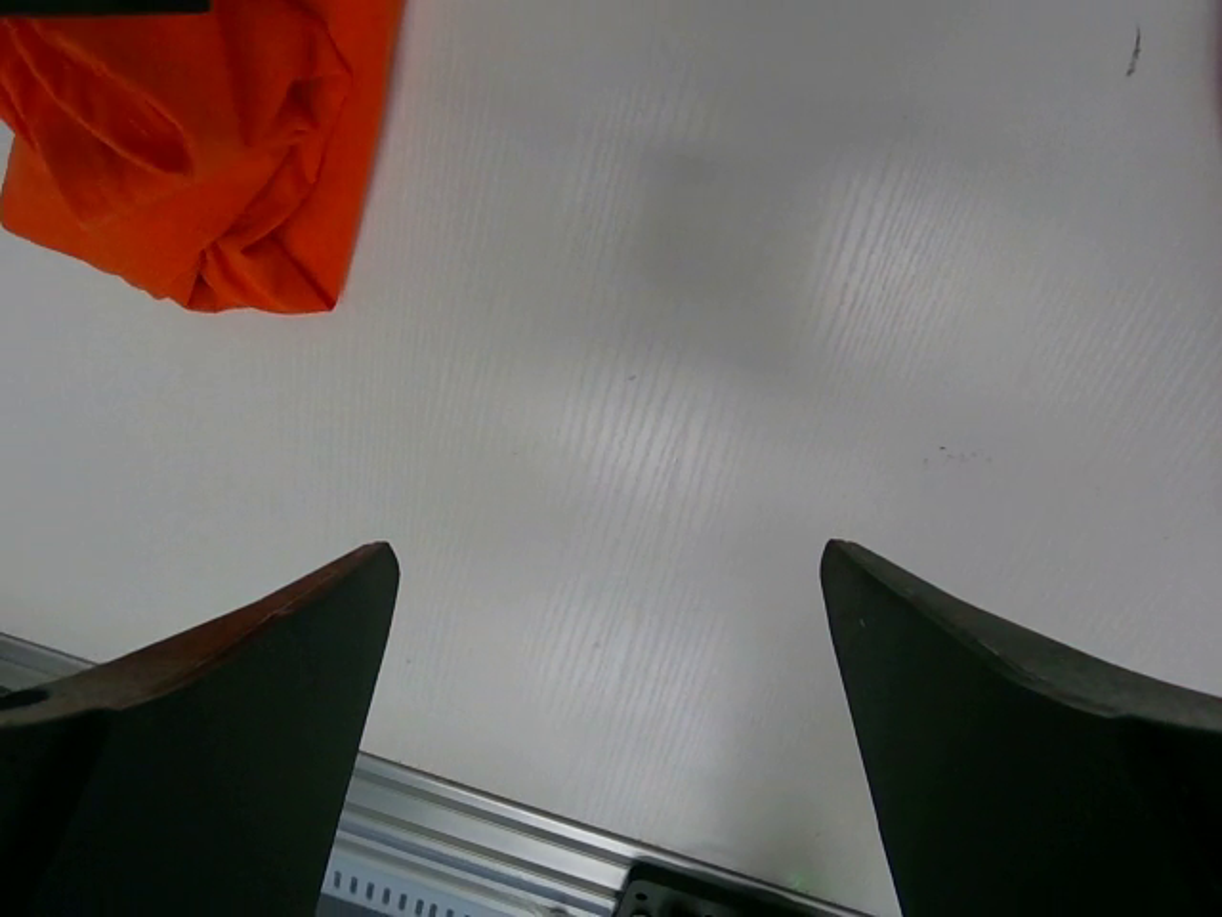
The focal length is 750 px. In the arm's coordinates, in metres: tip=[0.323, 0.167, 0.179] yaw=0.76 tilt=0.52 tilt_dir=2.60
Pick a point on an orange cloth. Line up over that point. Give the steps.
Orange cloth: pixel (193, 153)
Going straight down, the gripper lands at: (673, 360)
Error right in the image ~ -0.159 m
Error up in the image ~ 0.078 m
Image right, in the arm's axes = (cos(yaw), sin(yaw)) = (cos(0.76), sin(0.76)) = (0.725, 0.689)
Image up, in the arm's axes = (-sin(yaw), cos(yaw)) = (-0.689, 0.725)
Move = error right * image right + error up * image up = -0.159 * (0.725, 0.689) + 0.078 * (-0.689, 0.725) = (-0.169, -0.053) m
Target = tip + move = (0.323, 0.167) + (-0.169, -0.053) = (0.154, 0.114) m
Distance to move = sqrt((-0.169)**2 + (-0.053)**2) = 0.177 m
Lined up to begin with (within 0.02 m)? 0.177 >= 0.02, so no
